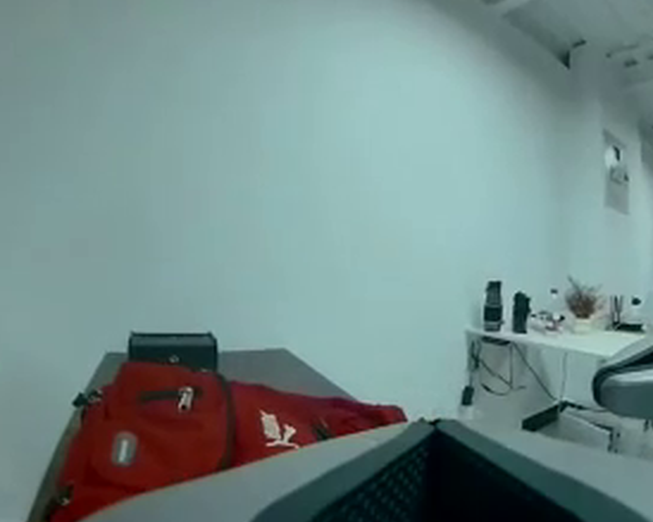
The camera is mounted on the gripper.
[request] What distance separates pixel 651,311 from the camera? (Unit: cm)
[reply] 177.9 cm
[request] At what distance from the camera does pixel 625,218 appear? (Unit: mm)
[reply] 2106 mm
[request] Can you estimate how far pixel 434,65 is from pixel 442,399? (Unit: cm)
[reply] 166.5 cm
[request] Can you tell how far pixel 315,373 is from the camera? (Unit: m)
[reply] 1.043 m
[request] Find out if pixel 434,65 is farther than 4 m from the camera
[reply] No
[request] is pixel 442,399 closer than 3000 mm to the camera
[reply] Yes
